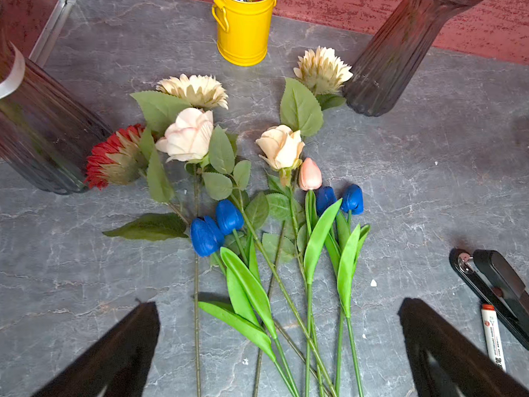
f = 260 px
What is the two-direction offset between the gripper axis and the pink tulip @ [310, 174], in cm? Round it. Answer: The alignment correction needed for the pink tulip @ [310, 174] in the gripper's own frame is 4cm to the right and 9cm down.
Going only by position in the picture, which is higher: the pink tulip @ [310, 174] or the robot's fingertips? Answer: The pink tulip @ [310, 174] is higher in the picture.
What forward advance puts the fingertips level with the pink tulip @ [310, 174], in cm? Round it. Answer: The gripper's remaining advance to be level with the pink tulip @ [310, 174] is 26cm.
